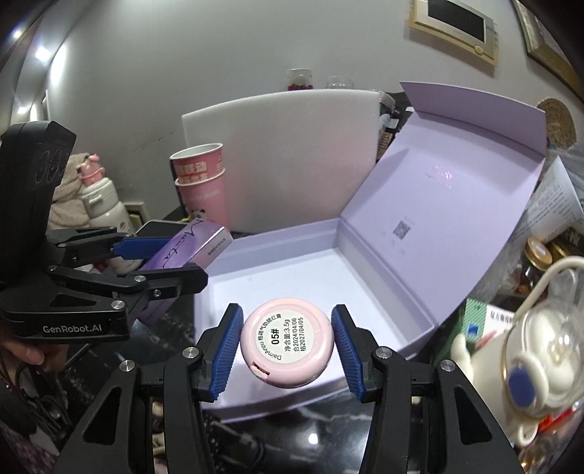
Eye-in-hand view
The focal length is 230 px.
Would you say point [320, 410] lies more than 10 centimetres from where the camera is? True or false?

True

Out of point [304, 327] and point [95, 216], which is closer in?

Point [304, 327]

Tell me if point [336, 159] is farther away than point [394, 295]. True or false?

True

